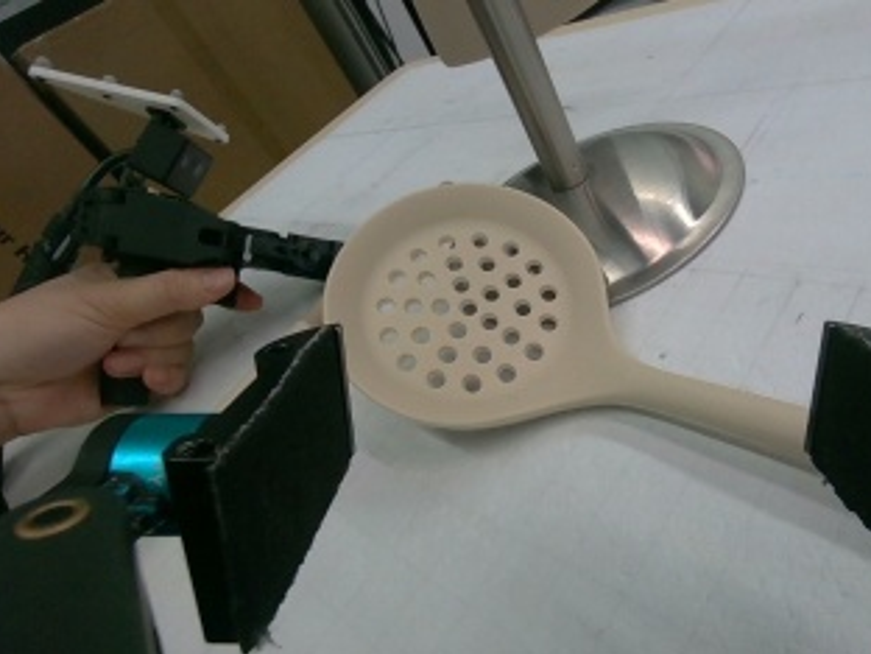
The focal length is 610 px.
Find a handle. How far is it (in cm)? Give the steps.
Pixel: (760, 423)
Opposite edges: (706, 433), (723, 385)
Size in pixels = sqrt((723 - 706)^2 + (433 - 385)^2) = 51 px
True size ≈ 1.4 cm
Distance = focal length * true size / size in pixels = 610 * 1.4 / 51 = 16.7 cm
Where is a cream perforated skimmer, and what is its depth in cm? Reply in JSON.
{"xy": [464, 294], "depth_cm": 22.9}
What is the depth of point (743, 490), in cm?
15.6
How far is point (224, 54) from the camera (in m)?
1.77
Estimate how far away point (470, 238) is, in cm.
23.9
